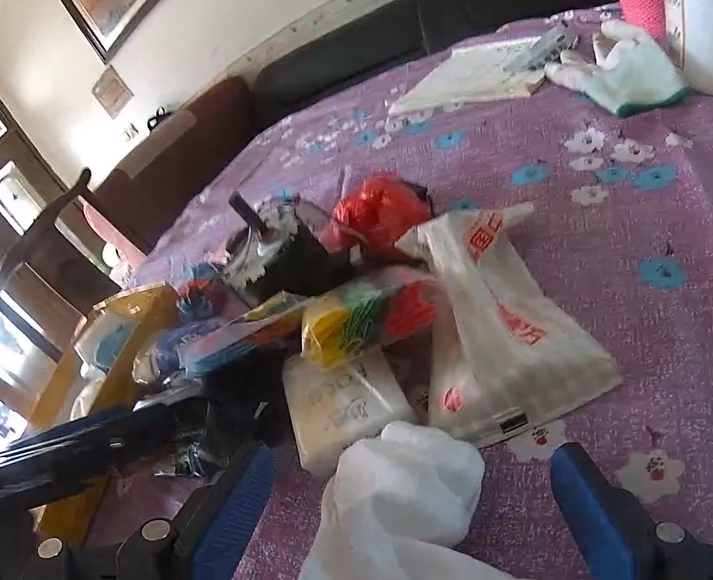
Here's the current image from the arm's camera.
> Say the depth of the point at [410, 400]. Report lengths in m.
The depth is 0.158 m.
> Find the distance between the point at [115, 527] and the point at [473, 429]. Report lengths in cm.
Approximately 25.5 cm.
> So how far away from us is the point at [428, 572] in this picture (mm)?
It's roughly 86 mm from the lens.
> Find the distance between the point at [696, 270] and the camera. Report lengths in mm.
129 mm, roughly.
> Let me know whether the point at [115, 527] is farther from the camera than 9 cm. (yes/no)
Yes.
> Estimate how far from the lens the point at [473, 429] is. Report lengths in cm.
Approximately 13.7 cm.
